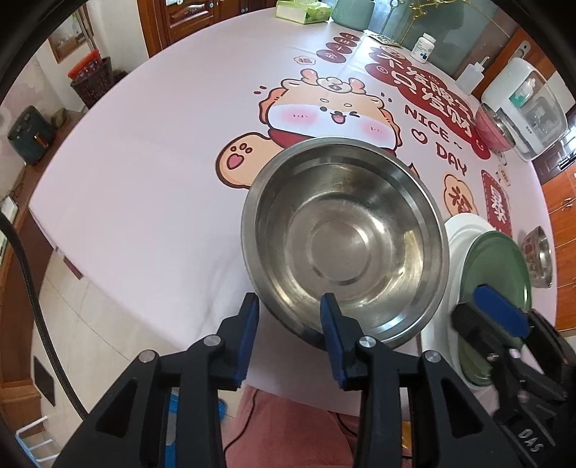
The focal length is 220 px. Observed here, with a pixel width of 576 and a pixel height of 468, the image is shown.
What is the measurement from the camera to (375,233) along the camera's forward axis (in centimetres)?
17.8

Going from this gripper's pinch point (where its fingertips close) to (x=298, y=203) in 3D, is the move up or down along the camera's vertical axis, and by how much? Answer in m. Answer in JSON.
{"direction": "up", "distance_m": 0.066}

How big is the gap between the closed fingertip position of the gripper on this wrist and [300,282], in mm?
34

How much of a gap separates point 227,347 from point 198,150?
18.6 cm

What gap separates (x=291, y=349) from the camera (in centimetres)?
15.5

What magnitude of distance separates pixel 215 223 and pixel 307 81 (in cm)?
23.9

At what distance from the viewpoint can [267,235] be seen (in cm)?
14.7

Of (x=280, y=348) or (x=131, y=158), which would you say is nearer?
(x=280, y=348)

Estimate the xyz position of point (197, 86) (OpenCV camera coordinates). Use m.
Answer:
(-0.118, -0.209, 0.221)

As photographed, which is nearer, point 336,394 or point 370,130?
point 336,394

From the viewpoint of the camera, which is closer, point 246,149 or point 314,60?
point 246,149

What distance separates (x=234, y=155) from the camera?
193mm

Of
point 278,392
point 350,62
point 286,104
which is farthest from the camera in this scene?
point 350,62

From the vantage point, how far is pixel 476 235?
19.5 centimetres

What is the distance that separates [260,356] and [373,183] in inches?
6.44

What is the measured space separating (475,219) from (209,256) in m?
0.295

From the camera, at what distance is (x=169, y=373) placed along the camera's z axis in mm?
61

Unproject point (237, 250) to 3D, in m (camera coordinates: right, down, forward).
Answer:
(-0.038, 0.005, 0.169)

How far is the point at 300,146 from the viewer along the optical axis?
0.468 feet

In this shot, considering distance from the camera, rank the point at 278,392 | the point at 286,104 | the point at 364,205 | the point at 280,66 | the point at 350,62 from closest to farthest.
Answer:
the point at 278,392, the point at 364,205, the point at 286,104, the point at 280,66, the point at 350,62

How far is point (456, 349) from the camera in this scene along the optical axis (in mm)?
136

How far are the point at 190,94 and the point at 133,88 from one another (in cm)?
12.2

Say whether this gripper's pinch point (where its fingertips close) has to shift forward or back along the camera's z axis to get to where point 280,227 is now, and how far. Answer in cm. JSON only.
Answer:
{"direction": "forward", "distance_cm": 3.1}

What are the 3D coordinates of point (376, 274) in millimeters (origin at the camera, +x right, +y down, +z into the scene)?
(74, 25, 170)

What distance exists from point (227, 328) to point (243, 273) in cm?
7.8

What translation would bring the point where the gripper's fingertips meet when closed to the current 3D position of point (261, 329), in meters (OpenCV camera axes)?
(-0.018, 0.029, 0.026)

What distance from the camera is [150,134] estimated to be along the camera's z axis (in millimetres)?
191
